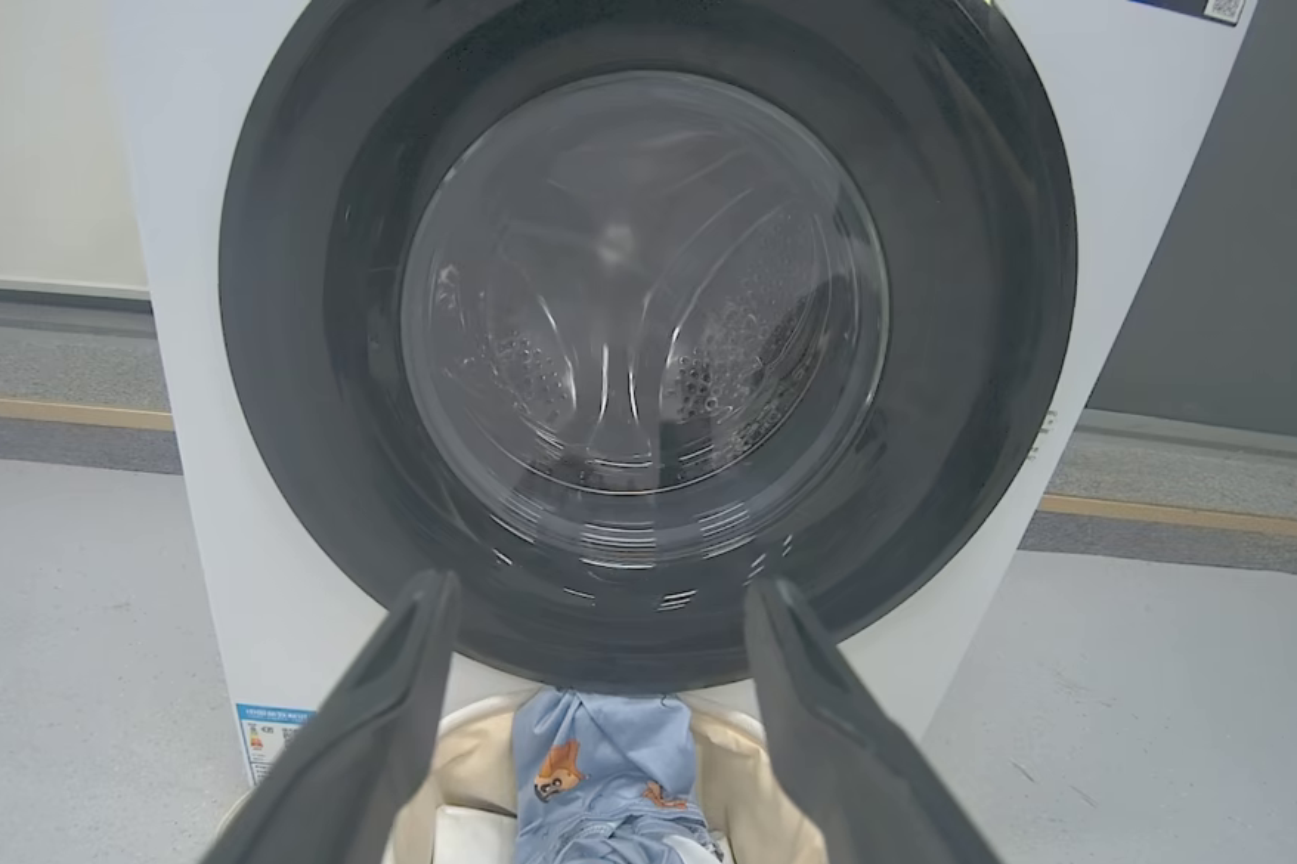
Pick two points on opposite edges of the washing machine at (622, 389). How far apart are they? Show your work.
Physical size ≈ 59.8 cm
Endpoints: (169, 389), (1089, 389)
Size in the image = 1089 − 169 = 920 px
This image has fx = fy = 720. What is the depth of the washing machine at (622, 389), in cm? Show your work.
Depth = focal length × physical size ÷ size in the image = 720 × 59.8 ÷ 920 = 46.8 cm
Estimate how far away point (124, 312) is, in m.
1.377
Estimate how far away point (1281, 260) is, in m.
1.297
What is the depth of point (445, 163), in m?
0.391
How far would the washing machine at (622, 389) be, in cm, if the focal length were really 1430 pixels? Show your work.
Depth = focal length × physical size ÷ size in the image = 1430 × 59.8 ÷ 920 = 93.0 cm
